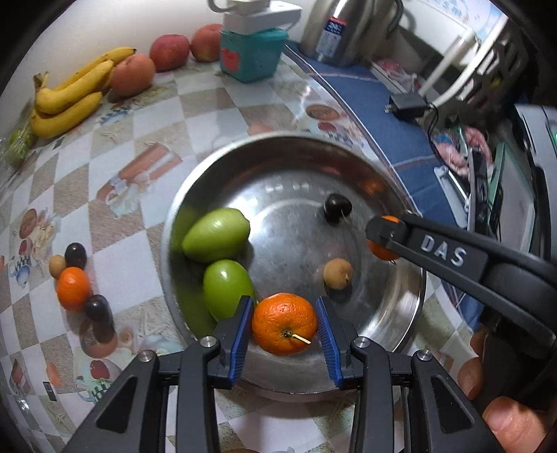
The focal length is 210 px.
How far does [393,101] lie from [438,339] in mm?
384

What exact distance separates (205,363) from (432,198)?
13.41 inches

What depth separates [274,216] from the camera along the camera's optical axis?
0.20 m

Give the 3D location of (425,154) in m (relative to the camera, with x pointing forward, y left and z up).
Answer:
(0.293, -0.254, 0.162)

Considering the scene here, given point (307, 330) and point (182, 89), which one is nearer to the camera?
point (307, 330)

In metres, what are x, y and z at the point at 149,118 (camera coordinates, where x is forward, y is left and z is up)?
(0.196, 0.167, 0.160)

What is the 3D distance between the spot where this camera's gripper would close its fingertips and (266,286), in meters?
0.05

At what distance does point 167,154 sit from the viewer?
188 millimetres

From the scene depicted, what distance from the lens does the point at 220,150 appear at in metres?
0.17

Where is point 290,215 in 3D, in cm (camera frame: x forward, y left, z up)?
(19.9, -0.7, 2.8)

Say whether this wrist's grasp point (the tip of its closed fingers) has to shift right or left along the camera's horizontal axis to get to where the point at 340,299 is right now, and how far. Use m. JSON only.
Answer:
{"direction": "right", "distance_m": 0.054}

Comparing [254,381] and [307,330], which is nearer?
[307,330]

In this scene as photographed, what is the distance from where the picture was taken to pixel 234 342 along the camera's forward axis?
7.5cm

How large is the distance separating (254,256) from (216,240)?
1.74 inches

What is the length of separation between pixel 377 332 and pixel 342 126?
0.839ft

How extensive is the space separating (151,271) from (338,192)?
19.8 cm

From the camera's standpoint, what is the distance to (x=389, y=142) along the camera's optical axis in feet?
0.89

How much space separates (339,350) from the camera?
0.07 m

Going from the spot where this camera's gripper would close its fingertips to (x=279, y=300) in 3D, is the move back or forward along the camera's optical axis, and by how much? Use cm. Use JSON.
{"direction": "back", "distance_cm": 2.0}

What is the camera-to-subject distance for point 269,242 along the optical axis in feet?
0.61

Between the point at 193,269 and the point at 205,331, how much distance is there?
4.9 centimetres

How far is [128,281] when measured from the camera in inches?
5.92

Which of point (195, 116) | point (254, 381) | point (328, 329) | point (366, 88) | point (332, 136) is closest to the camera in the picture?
point (328, 329)

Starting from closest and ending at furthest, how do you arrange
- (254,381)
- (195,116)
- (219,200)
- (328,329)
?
(328,329), (254,381), (219,200), (195,116)

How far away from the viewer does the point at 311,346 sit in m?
0.17

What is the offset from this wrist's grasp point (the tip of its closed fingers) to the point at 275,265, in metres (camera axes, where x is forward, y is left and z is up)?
(0.052, 0.006, 0.018)

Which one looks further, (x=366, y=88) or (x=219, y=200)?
(x=366, y=88)
